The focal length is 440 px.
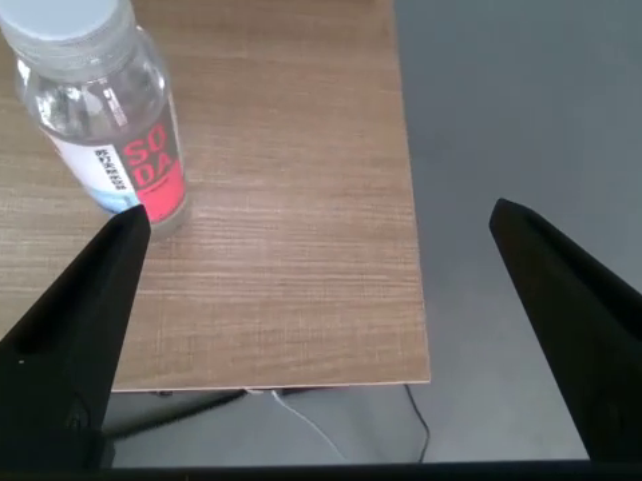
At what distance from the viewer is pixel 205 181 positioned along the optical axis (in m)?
0.34

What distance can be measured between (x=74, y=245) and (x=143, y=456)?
81.1cm

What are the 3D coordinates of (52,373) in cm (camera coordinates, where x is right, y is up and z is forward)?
(-4.4, -2.2, 6.8)

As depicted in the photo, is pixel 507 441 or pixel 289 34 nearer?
pixel 289 34

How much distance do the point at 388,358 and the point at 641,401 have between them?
272 millimetres

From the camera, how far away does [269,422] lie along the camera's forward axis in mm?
1002

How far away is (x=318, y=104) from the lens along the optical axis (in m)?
0.38

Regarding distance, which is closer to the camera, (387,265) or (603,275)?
(603,275)

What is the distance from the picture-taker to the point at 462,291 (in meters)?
1.19

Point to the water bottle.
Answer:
(96, 114)

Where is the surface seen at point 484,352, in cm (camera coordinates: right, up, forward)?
(42.1, -28.9, 116.0)

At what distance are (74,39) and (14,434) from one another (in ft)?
0.37

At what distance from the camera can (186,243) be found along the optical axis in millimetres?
322

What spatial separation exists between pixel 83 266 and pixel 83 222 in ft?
0.82

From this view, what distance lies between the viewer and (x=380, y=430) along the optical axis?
1060mm

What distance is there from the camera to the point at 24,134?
312mm

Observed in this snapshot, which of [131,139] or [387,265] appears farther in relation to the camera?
[387,265]

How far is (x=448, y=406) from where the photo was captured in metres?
1.11
